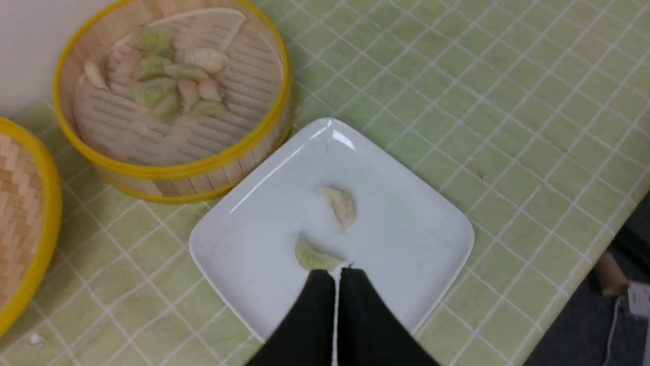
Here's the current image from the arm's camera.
Estimate depth: the point at (x=374, y=77). [cm] Answer: I'd estimate 59.7 cm.
Can you tell how far the point at (x=306, y=315) is from the camera in cm? Answer: About 9.0 cm from the camera.
Looking at this photo, what's the depth of the point at (x=263, y=147) in cm? Answer: Estimated at 50.2 cm.
Along the viewing direction, how far away is the point at (x=39, y=49) in cm? Answer: That's 53.5 cm.
